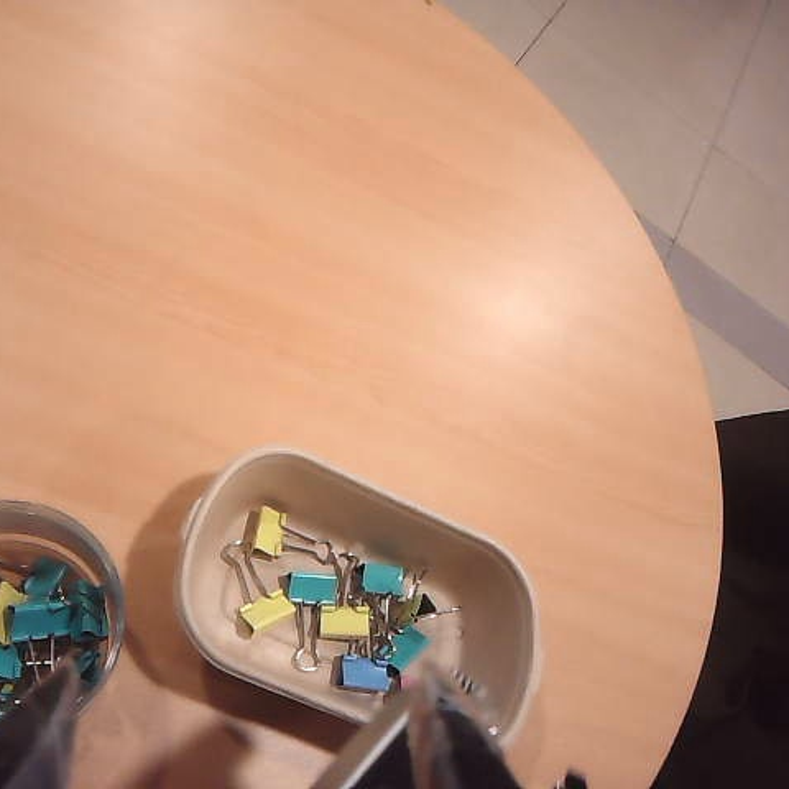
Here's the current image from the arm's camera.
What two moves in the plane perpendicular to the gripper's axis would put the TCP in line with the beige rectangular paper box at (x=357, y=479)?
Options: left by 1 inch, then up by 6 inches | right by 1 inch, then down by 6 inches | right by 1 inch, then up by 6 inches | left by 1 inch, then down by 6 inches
right by 1 inch, then down by 6 inches

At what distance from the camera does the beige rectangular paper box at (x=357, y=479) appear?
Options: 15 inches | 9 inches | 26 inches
15 inches

